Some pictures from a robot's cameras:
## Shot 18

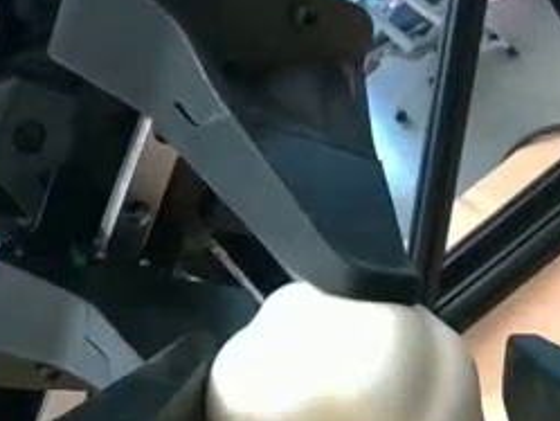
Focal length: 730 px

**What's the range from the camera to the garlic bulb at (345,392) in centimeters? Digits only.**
8.5

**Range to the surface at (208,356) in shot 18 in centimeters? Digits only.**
9.5

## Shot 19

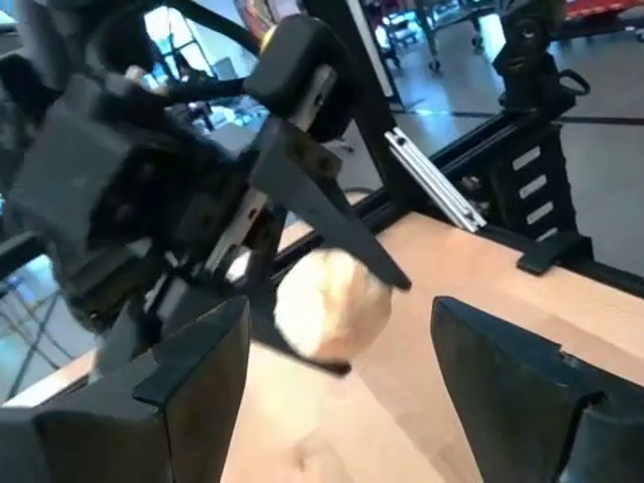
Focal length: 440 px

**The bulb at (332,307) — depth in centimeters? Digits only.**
15.8

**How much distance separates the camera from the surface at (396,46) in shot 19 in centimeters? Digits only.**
431.6

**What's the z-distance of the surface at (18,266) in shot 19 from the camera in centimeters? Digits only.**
93.9

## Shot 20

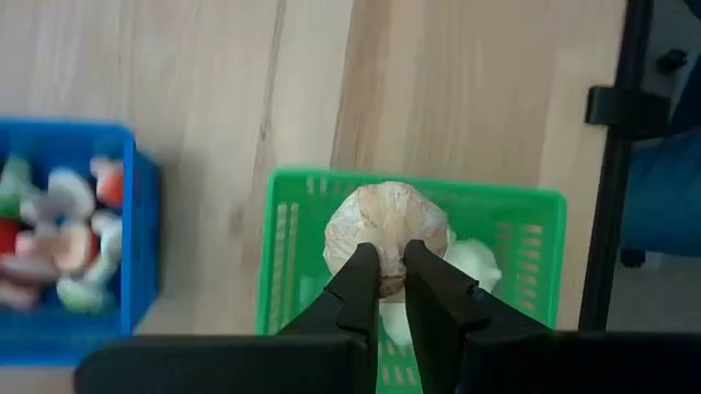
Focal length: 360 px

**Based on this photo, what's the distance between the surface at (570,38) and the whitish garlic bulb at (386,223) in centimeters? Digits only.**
21.8

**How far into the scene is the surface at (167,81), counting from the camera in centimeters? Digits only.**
21.8

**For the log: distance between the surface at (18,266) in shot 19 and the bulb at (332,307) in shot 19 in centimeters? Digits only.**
103.9

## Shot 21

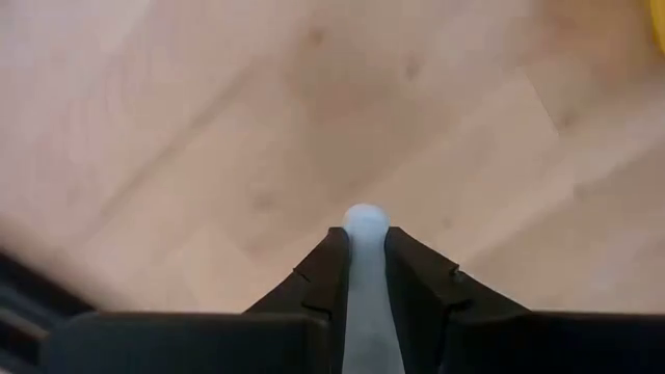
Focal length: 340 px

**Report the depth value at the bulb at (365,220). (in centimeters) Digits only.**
10.0

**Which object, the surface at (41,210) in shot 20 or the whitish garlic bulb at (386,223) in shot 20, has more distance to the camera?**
surface at (41,210) in shot 20

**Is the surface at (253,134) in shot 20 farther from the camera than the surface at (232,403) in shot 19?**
Yes.

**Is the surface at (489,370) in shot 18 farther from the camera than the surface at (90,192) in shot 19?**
Yes.

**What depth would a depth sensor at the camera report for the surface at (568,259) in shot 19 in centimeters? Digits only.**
36.3

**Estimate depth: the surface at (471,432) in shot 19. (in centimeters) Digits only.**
9.1

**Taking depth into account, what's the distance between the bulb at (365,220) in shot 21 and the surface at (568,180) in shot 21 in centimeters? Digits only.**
16.9

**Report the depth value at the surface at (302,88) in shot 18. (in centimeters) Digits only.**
13.3

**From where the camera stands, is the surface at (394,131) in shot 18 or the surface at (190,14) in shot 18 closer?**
surface at (190,14) in shot 18

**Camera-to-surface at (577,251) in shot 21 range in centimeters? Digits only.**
22.9

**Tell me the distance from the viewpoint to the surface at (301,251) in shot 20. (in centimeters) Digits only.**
22.4

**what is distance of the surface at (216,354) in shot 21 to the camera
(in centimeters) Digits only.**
3.5

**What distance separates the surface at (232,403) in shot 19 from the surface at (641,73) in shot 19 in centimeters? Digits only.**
290.5

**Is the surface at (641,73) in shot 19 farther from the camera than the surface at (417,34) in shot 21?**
Yes.

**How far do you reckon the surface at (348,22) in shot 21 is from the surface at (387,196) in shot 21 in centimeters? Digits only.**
9.7

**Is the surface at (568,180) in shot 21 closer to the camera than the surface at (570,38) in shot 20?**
Yes.

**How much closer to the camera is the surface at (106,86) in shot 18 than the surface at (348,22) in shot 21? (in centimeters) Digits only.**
3.0

